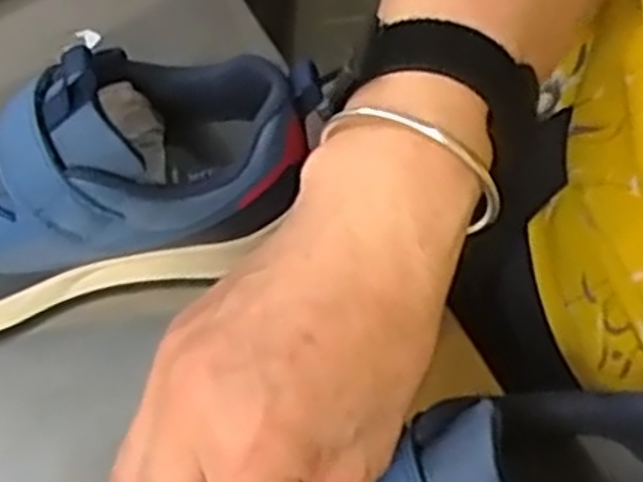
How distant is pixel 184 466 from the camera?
25.7 cm

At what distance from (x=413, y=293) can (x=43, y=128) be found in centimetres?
15.0

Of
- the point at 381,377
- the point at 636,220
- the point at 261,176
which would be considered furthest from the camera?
the point at 261,176

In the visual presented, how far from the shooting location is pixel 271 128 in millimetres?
352

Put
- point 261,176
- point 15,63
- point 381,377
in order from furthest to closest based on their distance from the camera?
point 15,63 → point 261,176 → point 381,377

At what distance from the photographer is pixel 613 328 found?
0.35m

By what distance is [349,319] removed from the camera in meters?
0.26

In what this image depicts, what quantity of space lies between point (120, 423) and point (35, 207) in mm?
99

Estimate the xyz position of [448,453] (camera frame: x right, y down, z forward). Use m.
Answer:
(0.037, 0.062, 0.288)

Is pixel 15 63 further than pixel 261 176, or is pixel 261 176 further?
pixel 15 63

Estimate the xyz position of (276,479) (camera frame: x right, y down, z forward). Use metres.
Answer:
(-0.012, 0.062, 0.254)

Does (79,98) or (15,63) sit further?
(15,63)

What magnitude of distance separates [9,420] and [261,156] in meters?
0.15

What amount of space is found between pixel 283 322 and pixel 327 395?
0.075ft

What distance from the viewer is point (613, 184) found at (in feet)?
1.10

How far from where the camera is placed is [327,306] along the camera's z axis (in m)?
0.26

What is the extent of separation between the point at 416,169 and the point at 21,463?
0.664 ft

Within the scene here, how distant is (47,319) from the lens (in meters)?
0.40

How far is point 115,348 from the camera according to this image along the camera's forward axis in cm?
39.8

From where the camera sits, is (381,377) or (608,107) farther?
(608,107)

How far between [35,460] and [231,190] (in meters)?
0.13

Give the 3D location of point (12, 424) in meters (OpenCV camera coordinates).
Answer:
(-0.124, 0.073, 0.377)

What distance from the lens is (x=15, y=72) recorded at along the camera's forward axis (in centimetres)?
53.5
